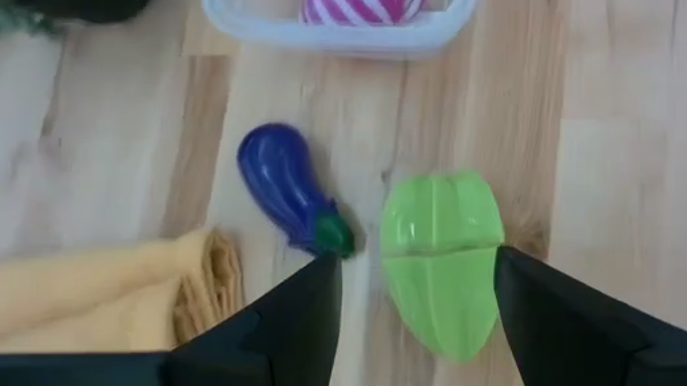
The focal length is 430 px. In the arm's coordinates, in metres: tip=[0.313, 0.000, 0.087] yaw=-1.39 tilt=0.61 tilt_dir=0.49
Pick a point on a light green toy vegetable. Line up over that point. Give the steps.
Light green toy vegetable: pixel (443, 259)
Going straight down, the gripper lands at: (435, 277)
Offset right in the picture: about 0.003 m
Offset up in the picture: about 0.007 m
Picture right, in the arm's axes = (cos(yaw), sin(yaw)) = (cos(-1.39), sin(-1.39)) = (0.180, -0.984)
Picture up, in the arm's axes = (-sin(yaw), cos(yaw)) = (0.984, 0.180)
Move = offset right * picture right + offset up * picture up = 0.003 * (0.180, -0.984) + 0.007 * (0.984, 0.180) = (0.007, -0.002) m
Goal = tip + move = (0.313, 0.000) + (0.007, -0.002) = (0.320, -0.002) m
Length of the move = sqrt(0.007^2 + (-0.002)^2) = 0.007 m
Lined up before moving (within 0.02 m)? 0.007 < 0.02, so yes
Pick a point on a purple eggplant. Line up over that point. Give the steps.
Purple eggplant: pixel (286, 188)
Going straight down, the gripper lands at: (435, 277)
Offset right in the picture: about -0.068 m
Offset up in the picture: about 0.042 m
Picture right, in the arm's axes = (cos(yaw), sin(yaw)) = (cos(-1.39), sin(-1.39)) = (0.180, -0.984)
Picture up, in the arm's axes = (-sin(yaw), cos(yaw)) = (0.984, 0.180)
Move = offset right * picture right + offset up * picture up = -0.068 * (0.180, -0.984) + 0.042 * (0.984, 0.180) = (0.029, 0.074) m
Goal = tip + move = (0.313, 0.000) + (0.029, 0.074) = (0.342, 0.074) m
Length of the move = sqrt(0.029^2 + 0.074^2) = 0.079 m
Lined up before moving (within 0.02 m)? 0.079 >= 0.02, so no
